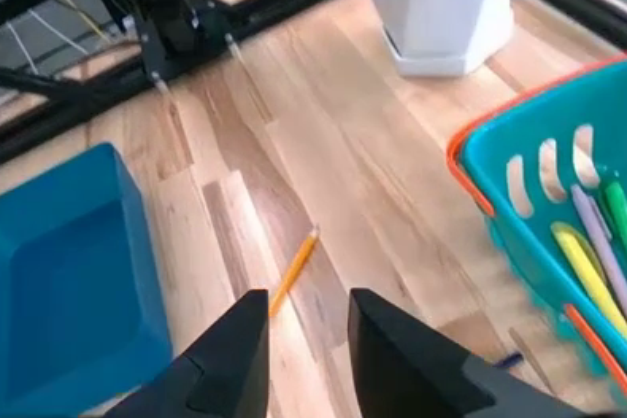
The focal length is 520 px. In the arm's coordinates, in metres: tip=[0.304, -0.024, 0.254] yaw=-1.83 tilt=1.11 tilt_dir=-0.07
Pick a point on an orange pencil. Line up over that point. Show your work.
Orange pencil: pixel (292, 269)
Going straight down, the gripper lands: below the picture
Gap right in the picture ≈ -0.080 m
Gap up in the picture ≈ 0.202 m
Picture right, in the arm's axes = (cos(yaw), sin(yaw)) = (cos(-1.83), sin(-1.83)) = (-0.256, -0.967)
Picture up, in the arm's axes = (-sin(yaw), cos(yaw)) = (0.967, -0.256)
Move = gap right · picture right + gap up · picture up = -0.080 · (-0.256, -0.967) + 0.202 · (0.967, -0.256) = (0.216, 0.026) m
Target = tip + move = (0.304, -0.024) + (0.216, 0.026) = (0.520, 0.002) m
Length of the move = √(0.216² + 0.026²) = 0.218 m
Lined up already (within 0.02 m)? 0.218 ≥ 0.02, so no
